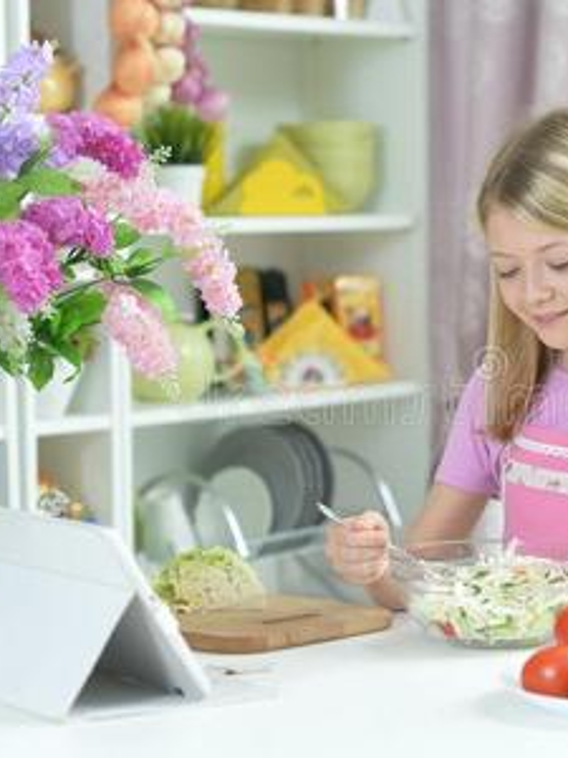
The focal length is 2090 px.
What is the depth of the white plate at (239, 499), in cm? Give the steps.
Endpoints: (225, 467), (268, 534)
True span ~ 15.5 cm
Span in pixels = sqrt((268 - 225)**2 + (534 - 467)**2) = 80 px
Depth = focal length * true span / span in pixels = 2090 * 15.5 / 80 = 404.9 cm
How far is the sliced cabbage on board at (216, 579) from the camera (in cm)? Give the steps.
Endpoints: (153, 585), (257, 574)
True span ~ 12.4 cm
Span in pixels = sqrt((257 - 153)**2 + (585 - 574)**2) = 105 px
Depth = focal length * true span / span in pixels = 2090 * 12.4 / 105 = 246.8 cm
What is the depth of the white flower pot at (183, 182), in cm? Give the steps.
Endpoints: (156, 176), (205, 176)
True span ~ 8.7 cm
Span in pixels = 205 - 156 = 49 px
Depth = focal length * true span / span in pixels = 2090 * 8.7 / 49 = 371.1 cm
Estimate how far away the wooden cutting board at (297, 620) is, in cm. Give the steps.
Endpoints: (188, 644), (388, 609)
True span ~ 23.0 cm
Span in pixels = sqrt((388 - 188)**2 + (644 - 609)**2) = 203 px
Depth = focal length * true span / span in pixels = 2090 * 23.0 / 203 = 236.8 cm
